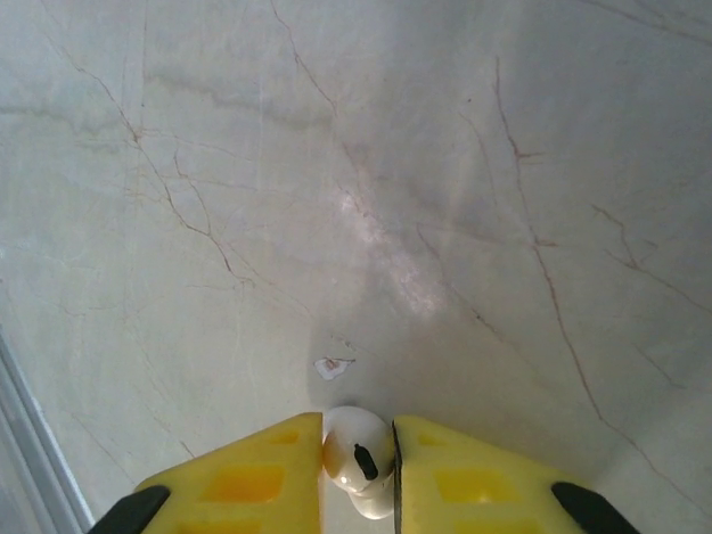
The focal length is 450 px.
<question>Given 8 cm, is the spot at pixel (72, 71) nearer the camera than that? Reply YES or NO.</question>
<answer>NO</answer>
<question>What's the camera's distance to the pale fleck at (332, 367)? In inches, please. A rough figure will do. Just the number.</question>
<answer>4</answer>
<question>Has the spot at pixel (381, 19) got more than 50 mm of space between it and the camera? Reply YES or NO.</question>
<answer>YES</answer>
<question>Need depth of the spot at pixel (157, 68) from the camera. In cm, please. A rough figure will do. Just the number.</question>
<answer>12</answer>
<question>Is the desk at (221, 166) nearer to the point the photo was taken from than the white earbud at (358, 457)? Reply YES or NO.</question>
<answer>NO</answer>
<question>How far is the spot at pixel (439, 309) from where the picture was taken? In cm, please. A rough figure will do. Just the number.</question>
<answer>9</answer>
